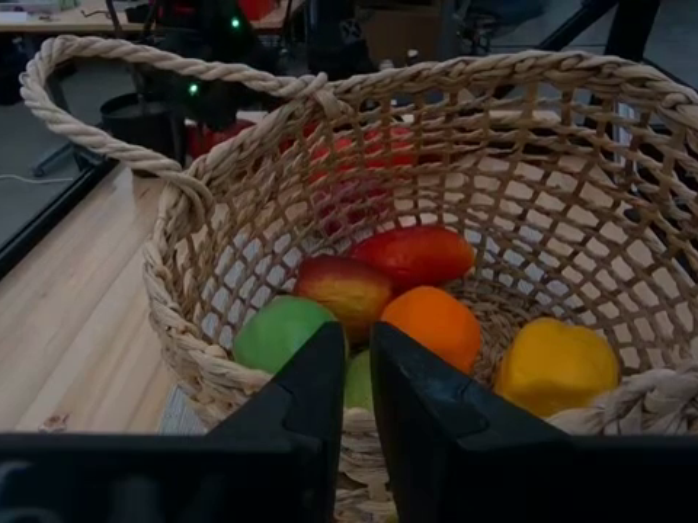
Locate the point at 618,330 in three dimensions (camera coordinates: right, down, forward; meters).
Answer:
(0.193, 0.050, 0.347)

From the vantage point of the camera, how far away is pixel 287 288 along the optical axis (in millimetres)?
355

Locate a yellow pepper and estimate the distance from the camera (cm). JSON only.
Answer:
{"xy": [553, 365], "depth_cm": 29.8}

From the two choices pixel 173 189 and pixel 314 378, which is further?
pixel 173 189

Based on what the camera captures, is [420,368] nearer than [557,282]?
Yes

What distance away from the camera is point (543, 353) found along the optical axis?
1.003ft

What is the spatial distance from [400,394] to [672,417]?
4.49 inches

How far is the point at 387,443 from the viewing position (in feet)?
0.300

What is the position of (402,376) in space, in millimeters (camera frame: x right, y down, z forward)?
(9, 20, 81)

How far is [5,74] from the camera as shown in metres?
3.584

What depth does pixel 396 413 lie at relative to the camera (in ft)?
0.278

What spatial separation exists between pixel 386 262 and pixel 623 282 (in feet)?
0.509

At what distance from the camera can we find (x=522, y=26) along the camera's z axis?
336.4cm

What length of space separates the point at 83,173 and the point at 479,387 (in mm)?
722

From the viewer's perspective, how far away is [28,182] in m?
2.810

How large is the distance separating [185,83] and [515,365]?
1.347 ft

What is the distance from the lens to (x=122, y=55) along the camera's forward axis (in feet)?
0.878

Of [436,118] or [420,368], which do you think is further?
[436,118]
